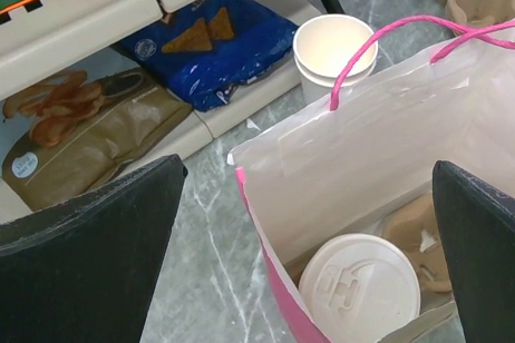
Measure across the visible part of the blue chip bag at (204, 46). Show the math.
True size ≈ 16.2 cm
Endpoints: (162, 81), (259, 4)
Apparent size = √((259 - 162)² + (81 - 4)²) = 124 px
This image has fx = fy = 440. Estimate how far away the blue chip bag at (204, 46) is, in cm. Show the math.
Distance = focal length · true size / apparent size = 440 · 16.2 / 124 = 57.5 cm
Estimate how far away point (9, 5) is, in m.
0.335
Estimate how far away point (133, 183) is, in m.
0.116
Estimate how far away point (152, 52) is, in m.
0.537
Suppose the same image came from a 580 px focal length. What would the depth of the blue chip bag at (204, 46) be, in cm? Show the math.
Distance = focal length · true size / apparent size = 580 · 16.2 / 124 = 75.8 cm
